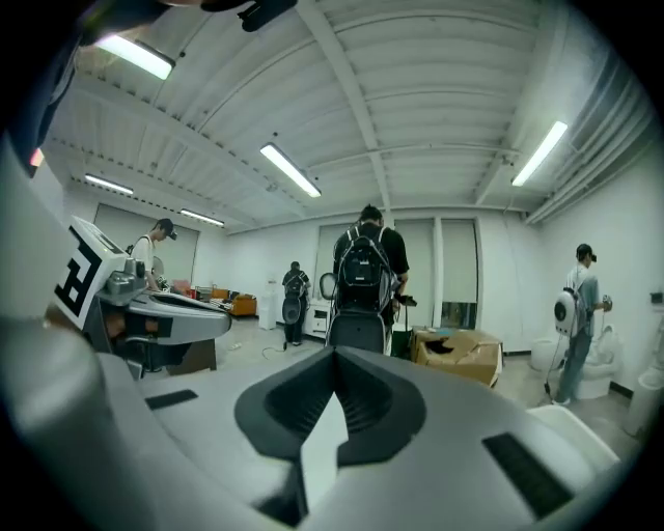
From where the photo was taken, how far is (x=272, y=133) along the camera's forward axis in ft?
5.17

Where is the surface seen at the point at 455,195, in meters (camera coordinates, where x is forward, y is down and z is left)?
(2.464, -1.462, -2.410)

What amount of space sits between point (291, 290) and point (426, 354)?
2308mm

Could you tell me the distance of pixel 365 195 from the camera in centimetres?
302.6

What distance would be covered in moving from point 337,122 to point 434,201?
2.30 meters

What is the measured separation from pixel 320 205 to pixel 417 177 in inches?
87.05

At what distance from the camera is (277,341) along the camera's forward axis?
110.83 inches

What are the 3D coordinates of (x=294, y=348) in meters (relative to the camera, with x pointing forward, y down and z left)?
(2.570, 1.406, 0.696)

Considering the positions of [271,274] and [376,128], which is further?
[271,274]

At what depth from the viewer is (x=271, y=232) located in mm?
4455

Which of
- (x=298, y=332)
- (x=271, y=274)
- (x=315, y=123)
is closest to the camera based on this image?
(x=315, y=123)

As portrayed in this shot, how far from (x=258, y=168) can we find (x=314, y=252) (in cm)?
218.7

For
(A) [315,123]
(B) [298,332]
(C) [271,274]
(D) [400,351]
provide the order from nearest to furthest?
(A) [315,123] < (D) [400,351] < (B) [298,332] < (C) [271,274]

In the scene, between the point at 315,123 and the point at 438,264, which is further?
the point at 438,264

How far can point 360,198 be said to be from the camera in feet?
10.40

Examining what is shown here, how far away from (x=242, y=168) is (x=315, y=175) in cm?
123.8

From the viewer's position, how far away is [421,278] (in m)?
2.97

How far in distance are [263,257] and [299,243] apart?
1.31 meters

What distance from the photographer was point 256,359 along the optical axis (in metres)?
2.03

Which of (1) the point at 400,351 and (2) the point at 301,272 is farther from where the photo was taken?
(2) the point at 301,272

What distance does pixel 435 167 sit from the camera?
75.75 inches

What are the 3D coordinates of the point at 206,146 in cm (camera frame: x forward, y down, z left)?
(147.4, -169.3, 173.8)

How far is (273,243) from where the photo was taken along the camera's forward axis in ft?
14.31
